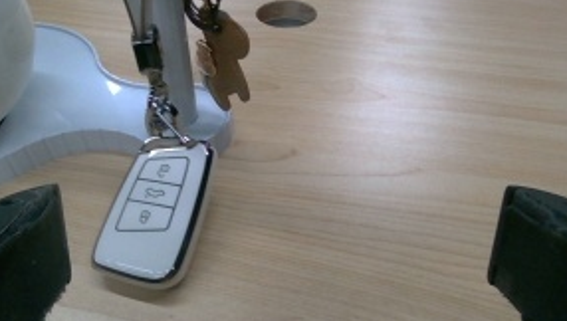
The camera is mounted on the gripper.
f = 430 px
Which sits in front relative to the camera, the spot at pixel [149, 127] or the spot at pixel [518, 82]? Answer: Should be the spot at pixel [149, 127].
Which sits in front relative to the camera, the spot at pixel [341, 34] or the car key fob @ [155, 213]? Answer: Should be the car key fob @ [155, 213].
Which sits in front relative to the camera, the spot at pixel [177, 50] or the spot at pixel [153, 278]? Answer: Should be the spot at pixel [153, 278].
